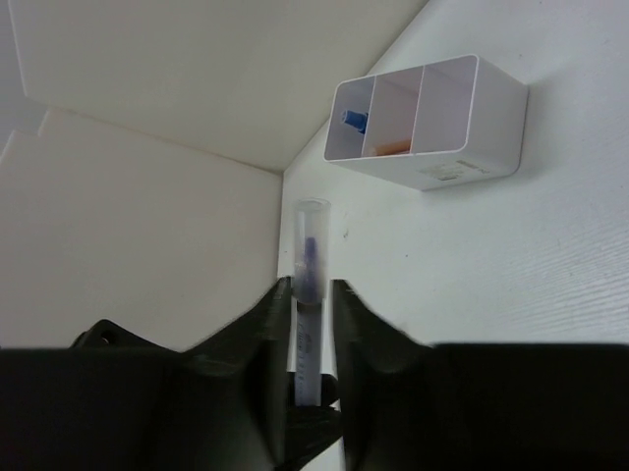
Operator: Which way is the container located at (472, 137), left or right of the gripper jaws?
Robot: right
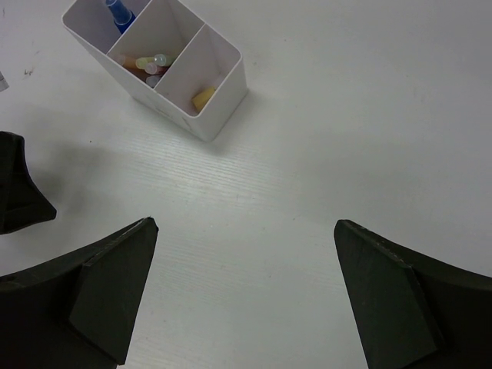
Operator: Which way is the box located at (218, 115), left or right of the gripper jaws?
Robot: left
